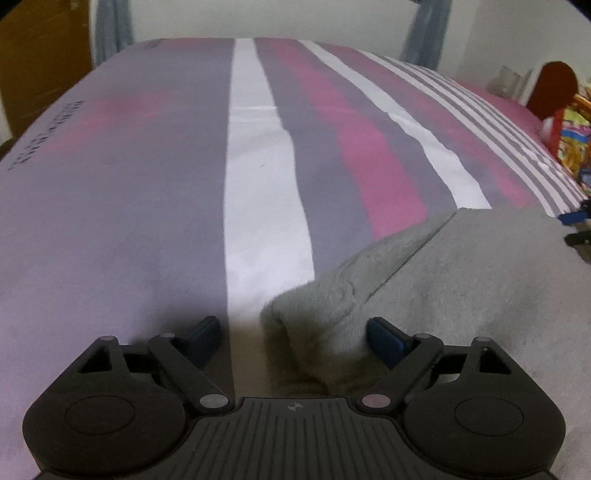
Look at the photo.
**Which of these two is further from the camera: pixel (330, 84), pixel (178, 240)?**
Pixel (330, 84).

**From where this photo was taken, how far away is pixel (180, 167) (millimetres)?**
Roughly 208 millimeters from the viewpoint.

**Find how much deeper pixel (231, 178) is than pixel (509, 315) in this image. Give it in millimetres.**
Just about 58 millimeters.

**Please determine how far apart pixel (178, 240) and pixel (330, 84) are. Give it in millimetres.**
About 372 millimeters, straight-line.

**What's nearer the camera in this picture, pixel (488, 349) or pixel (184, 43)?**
pixel (488, 349)

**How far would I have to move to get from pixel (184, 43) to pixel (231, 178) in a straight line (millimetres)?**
Around 667 millimeters.

